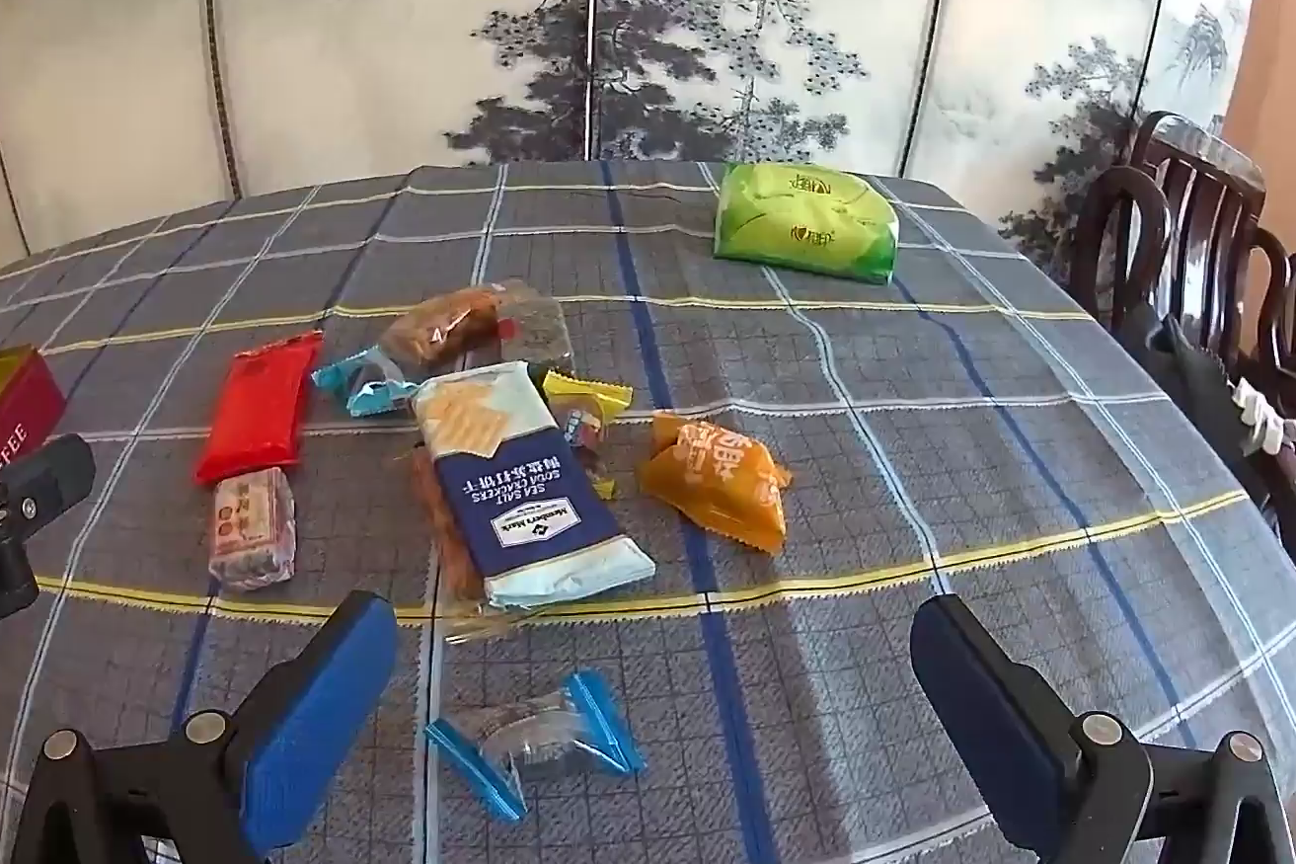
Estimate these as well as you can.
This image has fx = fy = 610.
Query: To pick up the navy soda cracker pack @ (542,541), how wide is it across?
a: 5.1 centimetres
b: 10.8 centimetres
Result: a
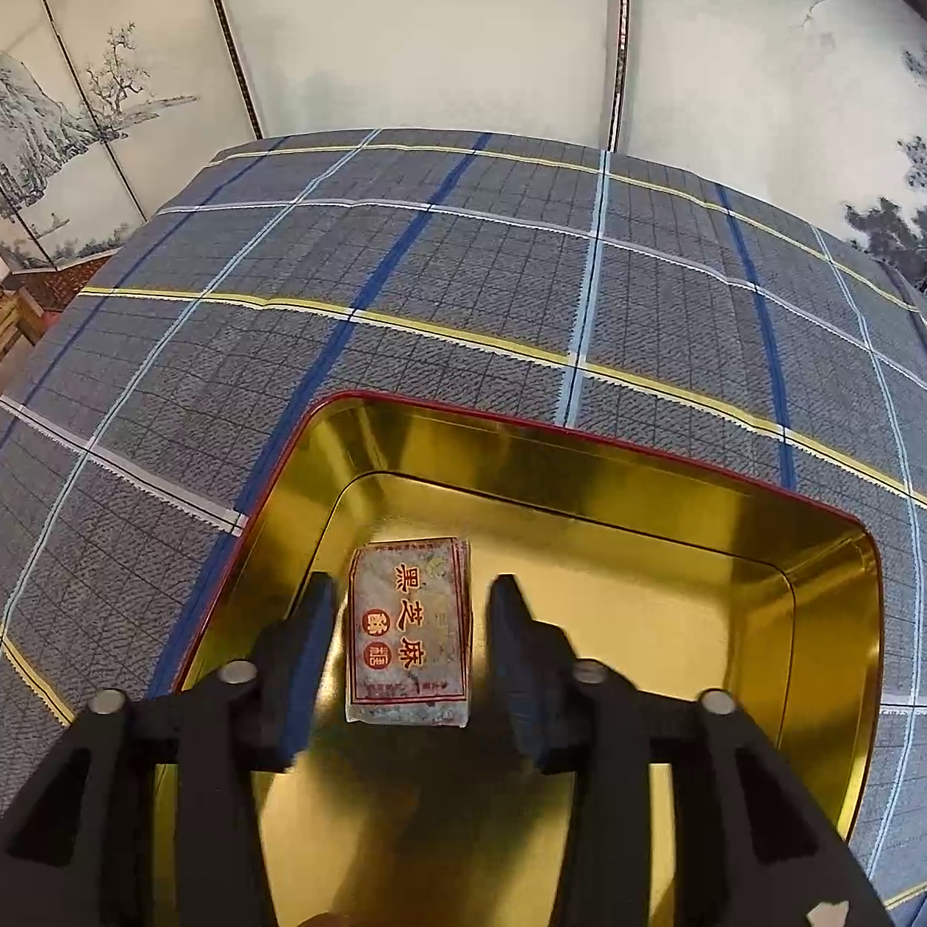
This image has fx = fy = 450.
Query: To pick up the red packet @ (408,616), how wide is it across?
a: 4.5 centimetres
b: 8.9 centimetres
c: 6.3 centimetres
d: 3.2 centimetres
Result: d
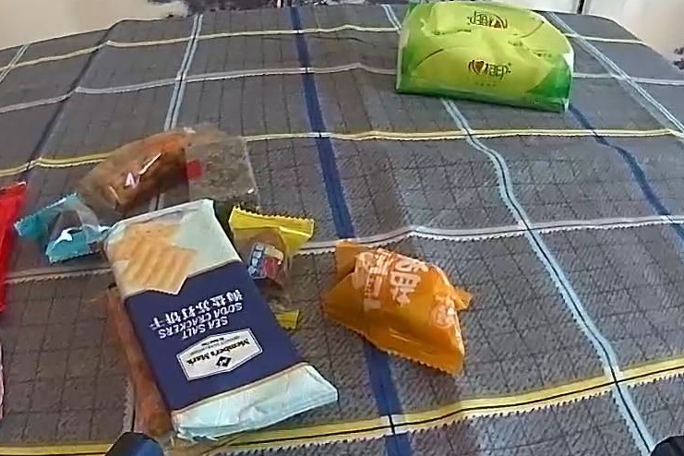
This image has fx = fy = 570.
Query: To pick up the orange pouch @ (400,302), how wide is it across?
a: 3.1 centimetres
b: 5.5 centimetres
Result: b
